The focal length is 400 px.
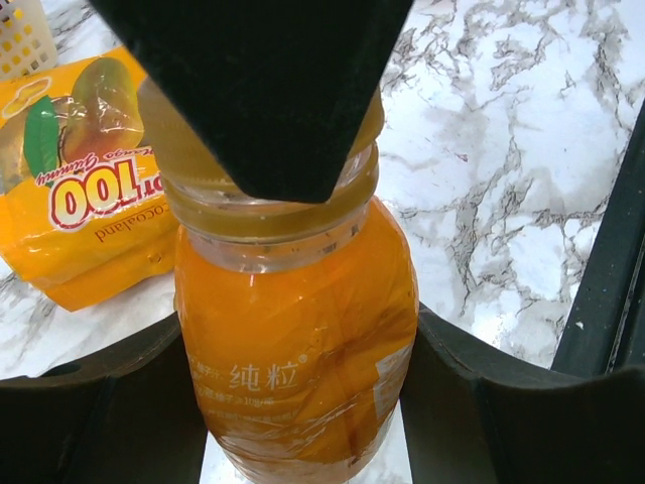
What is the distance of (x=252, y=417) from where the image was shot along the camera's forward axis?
79 millimetres

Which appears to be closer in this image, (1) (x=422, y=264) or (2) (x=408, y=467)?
(2) (x=408, y=467)

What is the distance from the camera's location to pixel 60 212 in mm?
207

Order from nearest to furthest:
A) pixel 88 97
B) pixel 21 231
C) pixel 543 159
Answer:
pixel 21 231 < pixel 88 97 < pixel 543 159

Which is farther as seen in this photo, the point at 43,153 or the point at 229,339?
the point at 43,153

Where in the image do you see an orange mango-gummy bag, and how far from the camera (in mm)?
(82, 202), 209 mm

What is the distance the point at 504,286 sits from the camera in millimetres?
263

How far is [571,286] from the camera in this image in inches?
10.33

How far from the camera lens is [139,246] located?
0.756 feet

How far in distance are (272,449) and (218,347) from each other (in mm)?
32

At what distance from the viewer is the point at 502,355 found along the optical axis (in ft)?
0.28

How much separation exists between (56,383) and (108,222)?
16.8 cm

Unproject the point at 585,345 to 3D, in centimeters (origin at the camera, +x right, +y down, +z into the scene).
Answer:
(16.7, 6.3, 25.1)

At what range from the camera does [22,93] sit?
240 mm

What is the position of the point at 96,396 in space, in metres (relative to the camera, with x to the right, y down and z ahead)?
(-0.037, 0.024, 0.063)

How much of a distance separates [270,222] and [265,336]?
21 mm

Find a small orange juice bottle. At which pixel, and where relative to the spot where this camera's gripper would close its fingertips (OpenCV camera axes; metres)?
[297,334], offset (0.001, -0.003, -0.078)

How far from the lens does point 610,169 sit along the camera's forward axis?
30.2 centimetres

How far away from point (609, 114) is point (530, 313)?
0.20m
